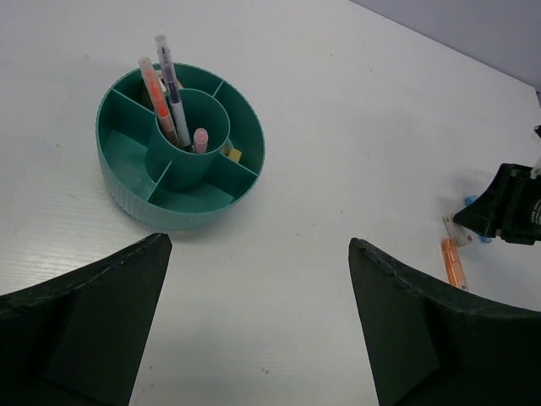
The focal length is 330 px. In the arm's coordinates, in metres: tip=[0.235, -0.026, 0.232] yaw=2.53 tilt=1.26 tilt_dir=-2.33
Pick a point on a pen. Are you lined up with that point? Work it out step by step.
Pen: at (164, 54)
Going straight down, the gripper lands at: (175, 289)
Gap right in the image ≈ -0.049 m
Gap up in the image ≈ 0.144 m
Image right, in the arm's axes = (cos(yaw), sin(yaw)) = (cos(2.53), sin(2.53)) = (-0.819, 0.574)
Image up, in the arm's axes = (-sin(yaw), cos(yaw)) = (-0.574, -0.819)
Move = gap right · image right + gap up · image up = -0.049 · (-0.819, 0.574) + 0.144 · (-0.574, -0.819) = (-0.043, -0.146) m
New position = tip + move = (0.235, -0.026) + (-0.043, -0.146) = (0.192, -0.172) m
Distance to move = √((-0.043)² + (-0.146)²) = 0.152 m
Lined up (within 0.02 m)? 0.152 ≥ 0.02, so no
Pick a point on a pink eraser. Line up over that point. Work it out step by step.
Pink eraser: at (199, 137)
Going straight down, the gripper lands at: (175, 289)
Gap right in the image ≈ -0.013 m (as if seen from straight overhead; perspective puts the point's pixel right of the landing spot)
Gap up in the image ≈ 0.104 m
Image right, in the arm's axes = (cos(yaw), sin(yaw)) = (cos(2.53), sin(2.53)) = (-0.819, 0.574)
Image up, in the arm's axes = (-sin(yaw), cos(yaw)) = (-0.574, -0.819)
Move = gap right · image right + gap up · image up = -0.013 · (-0.819, 0.574) + 0.104 · (-0.574, -0.819) = (-0.049, -0.093) m
New position = tip + move = (0.235, -0.026) + (-0.049, -0.093) = (0.186, -0.119) m
Distance to move = √((-0.049)² + (-0.093)²) = 0.105 m
Lined up already (within 0.02 m)? 0.105 ≥ 0.02, so no
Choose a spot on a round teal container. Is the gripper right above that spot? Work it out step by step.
Round teal container: at (172, 188)
Going straight down, the gripper lands at: (175, 289)
Gap right in the image ≈ -0.020 m
Gap up in the image ≈ 0.093 m
Image right, in the arm's axes = (cos(yaw), sin(yaw)) = (cos(2.53), sin(2.53)) = (-0.819, 0.574)
Image up, in the arm's axes = (-sin(yaw), cos(yaw)) = (-0.574, -0.819)
Move = gap right · image right + gap up · image up = -0.020 · (-0.819, 0.574) + 0.093 · (-0.574, -0.819) = (-0.037, -0.088) m
New position = tip + move = (0.235, -0.026) + (-0.037, -0.088) = (0.198, -0.114) m
Distance to move = √((-0.037)² + (-0.088)²) = 0.095 m
Lined up (within 0.02 m)? 0.095 ≥ 0.02, so no
